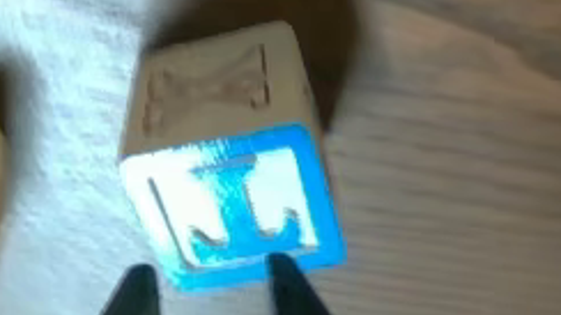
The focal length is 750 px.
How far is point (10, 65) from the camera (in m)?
0.140
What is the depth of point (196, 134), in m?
0.115
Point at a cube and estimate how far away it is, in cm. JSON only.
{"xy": [224, 168], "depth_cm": 11.4}
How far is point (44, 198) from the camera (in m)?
0.157
